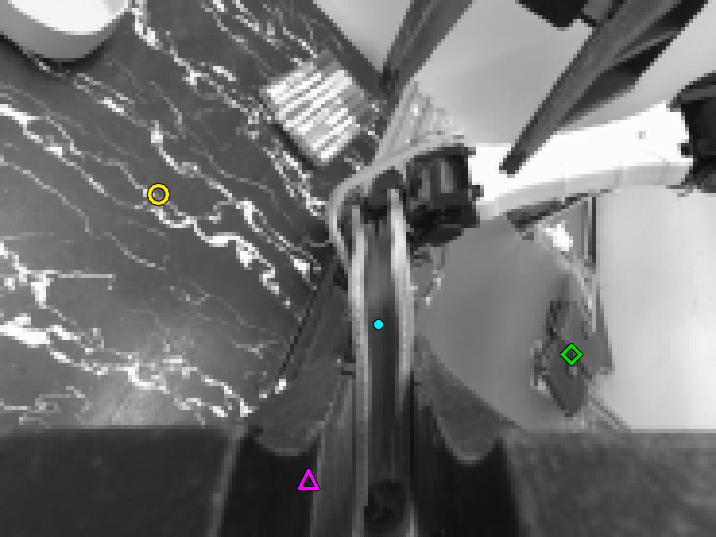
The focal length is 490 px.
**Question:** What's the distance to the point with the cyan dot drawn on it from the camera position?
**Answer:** 11.2cm

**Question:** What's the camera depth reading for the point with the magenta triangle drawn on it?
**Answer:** 4.9cm

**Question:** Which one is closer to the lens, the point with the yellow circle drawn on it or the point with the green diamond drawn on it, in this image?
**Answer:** The point with the yellow circle drawn on it

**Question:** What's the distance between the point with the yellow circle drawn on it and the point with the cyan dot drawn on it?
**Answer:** 36.5cm

